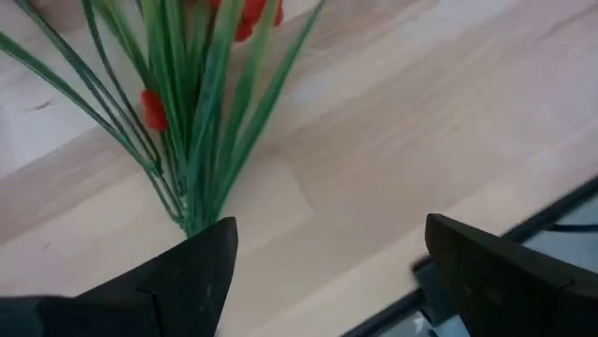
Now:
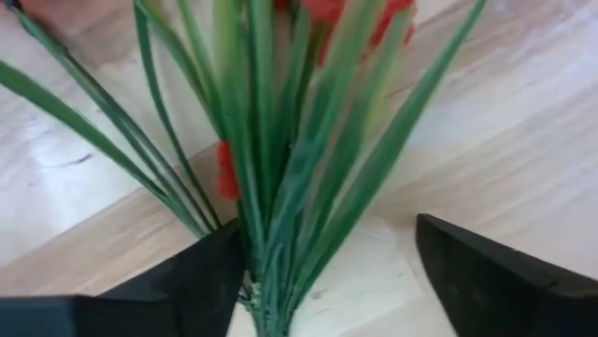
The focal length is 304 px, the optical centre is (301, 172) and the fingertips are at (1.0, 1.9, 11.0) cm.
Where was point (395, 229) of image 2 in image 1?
[289, 161]
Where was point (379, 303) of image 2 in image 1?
[283, 219]
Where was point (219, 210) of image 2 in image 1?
[156, 144]
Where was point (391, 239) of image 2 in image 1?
[286, 168]
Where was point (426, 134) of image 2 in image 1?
[307, 93]
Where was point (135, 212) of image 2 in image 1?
[87, 151]
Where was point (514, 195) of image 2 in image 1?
[371, 138]
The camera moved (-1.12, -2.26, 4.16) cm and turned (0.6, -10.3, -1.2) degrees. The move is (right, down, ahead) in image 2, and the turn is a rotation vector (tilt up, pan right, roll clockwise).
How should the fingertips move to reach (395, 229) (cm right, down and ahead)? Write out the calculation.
Match in image 1: (289, 161)
Lens distortion: small
Corrected for the turn = (289, 161) rotated by (-0.6, 10.3, 1.2) degrees = (344, 164)
Disparity in y = 164 - 229 = -65 px
Pixels from centre = 164 - 172 = -8 px
Depth = (focal length × move down - pixels from centre × move ahead) / disparity = (304 × (-2.26) - (-8) × 4.16) / (-65) = (-687.04 - (-33.28)) / (-65) = -653.76 / (-65) = 10.1 cm
Right of the camera = (x - centre x) × depth / focal length = (395 - 301) × 10.1 / 304 = 3.1 cm
Down from the camera = (y - centre y) × depth / focal length = (229 - 172) × 10.1 / 304 = 1.9 cm
Offset = (right, down, depth) - fingertips = (3.1, 1.9, 10.1) - (1.0, 1.9, 11.0) = (2.1, 0.0, -0.9) cm
Between the fingers? maybe
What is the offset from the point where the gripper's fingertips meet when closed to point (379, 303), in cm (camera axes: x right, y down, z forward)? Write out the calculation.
Match in image 1: (283, 219)
Lens distortion: small
Corrected for the turn = (283, 219) rotated by (-0.6, 10.3, 1.2) degrees = (337, 223)
Disparity in y = 223 - 303 = -80 px
Pixels from centre = 223 - 172 = 51 px
Depth = (focal length × move down - pixels from centre × move ahead) / disparity = (304 × (-2.26) - 51 × 4.16) / (-80) = (-687.04 - 212.16) / (-80) = -899.2 / (-80) = 11.2 cm
Right of the camera = (x - centre x) × depth / focal length = (379 - 301) × 11.2 / 304 = 2.9 cm
Down from the camera = (y - centre y) × depth / focal length = (303 - 172) × 11.2 / 304 = 4.8 cm
Offset = (right, down, depth) - fingertips = (2.9, 4.8, 11.2) - (1.0, 1.9, 11.0) = (1.9, 2.9, 0.2) cm
Between the fingers? no
